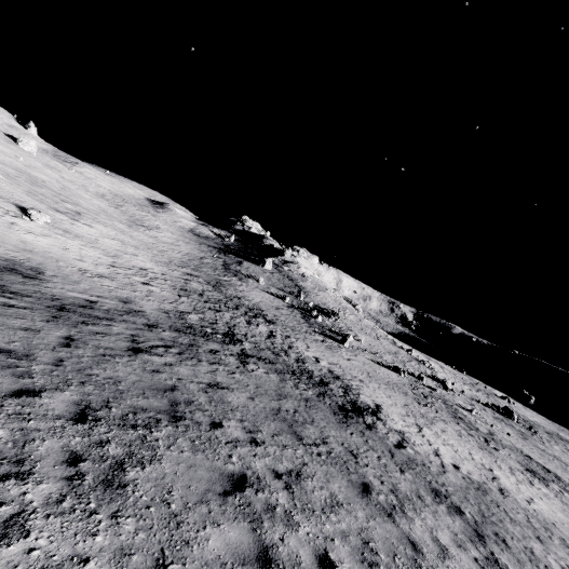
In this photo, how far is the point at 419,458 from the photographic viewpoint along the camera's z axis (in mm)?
14539

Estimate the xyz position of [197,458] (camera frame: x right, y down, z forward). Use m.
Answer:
(-1.68, 3.36, 6.49)

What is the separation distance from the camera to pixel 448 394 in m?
46.3

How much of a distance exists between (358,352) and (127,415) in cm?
4037

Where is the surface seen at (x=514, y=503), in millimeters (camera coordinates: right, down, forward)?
(9905, 9491, 14676)

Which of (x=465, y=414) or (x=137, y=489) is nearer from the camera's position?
(x=137, y=489)

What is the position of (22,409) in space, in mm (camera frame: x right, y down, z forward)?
(-4274, 2055, 5487)

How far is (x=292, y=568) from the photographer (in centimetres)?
473

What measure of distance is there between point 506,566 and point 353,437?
5.50 metres

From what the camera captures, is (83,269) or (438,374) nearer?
(83,269)

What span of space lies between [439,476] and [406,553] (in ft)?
26.3

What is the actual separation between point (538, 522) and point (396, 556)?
1186 cm

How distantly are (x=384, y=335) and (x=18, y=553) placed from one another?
249 ft

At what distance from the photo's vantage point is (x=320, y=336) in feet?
142

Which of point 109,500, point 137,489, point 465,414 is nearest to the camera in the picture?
point 109,500

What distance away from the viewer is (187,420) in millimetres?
7987

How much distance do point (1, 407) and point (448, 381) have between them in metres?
58.6

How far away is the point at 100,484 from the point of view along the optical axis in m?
4.68

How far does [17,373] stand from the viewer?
669 cm

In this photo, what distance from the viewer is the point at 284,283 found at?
7644 cm

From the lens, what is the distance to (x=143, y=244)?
5025 centimetres

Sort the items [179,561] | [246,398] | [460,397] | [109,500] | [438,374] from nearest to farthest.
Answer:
[179,561], [109,500], [246,398], [460,397], [438,374]

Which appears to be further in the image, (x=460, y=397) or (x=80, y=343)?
(x=460, y=397)
